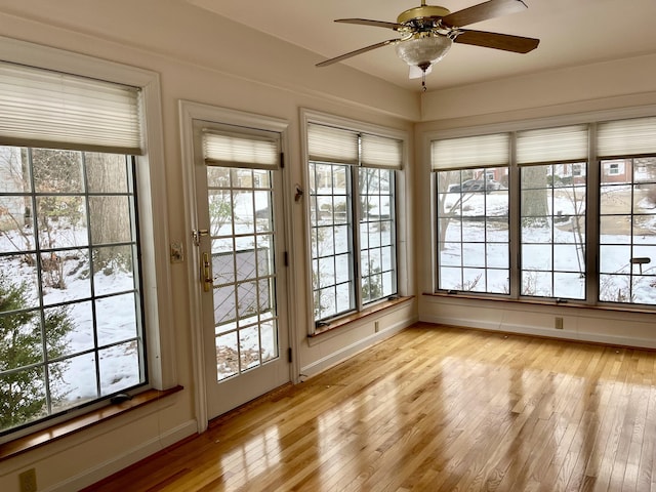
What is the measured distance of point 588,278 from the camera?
5.07 metres

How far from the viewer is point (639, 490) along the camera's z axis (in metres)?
2.48

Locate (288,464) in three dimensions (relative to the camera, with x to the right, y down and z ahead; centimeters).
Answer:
(-23, 127, 286)

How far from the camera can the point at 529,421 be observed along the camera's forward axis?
130 inches

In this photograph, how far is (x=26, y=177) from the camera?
96.3 inches

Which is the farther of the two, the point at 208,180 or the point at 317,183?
the point at 317,183

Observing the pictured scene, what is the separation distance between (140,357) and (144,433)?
0.45 metres

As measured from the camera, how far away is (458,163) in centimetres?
569

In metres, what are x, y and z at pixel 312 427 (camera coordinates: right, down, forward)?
(-0.11, 1.23, 3.33)

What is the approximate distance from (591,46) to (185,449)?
446 cm

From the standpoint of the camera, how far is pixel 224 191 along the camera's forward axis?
351 cm

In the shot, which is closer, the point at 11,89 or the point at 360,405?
the point at 11,89

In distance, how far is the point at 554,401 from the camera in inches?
143

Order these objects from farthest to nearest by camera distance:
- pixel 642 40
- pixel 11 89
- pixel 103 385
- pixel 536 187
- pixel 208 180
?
pixel 536 187 > pixel 642 40 > pixel 208 180 > pixel 103 385 > pixel 11 89

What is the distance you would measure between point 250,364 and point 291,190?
1.42 metres

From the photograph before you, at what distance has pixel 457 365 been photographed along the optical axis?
4.53 m

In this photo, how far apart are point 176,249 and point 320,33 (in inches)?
75.5

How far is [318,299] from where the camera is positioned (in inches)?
182

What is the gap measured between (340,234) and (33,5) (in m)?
3.13

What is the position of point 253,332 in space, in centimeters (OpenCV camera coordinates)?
(-57, 67, 378)

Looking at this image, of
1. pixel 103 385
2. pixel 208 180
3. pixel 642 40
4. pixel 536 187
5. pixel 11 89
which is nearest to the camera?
pixel 11 89

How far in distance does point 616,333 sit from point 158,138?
4657 mm

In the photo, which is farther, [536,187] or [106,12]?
[536,187]
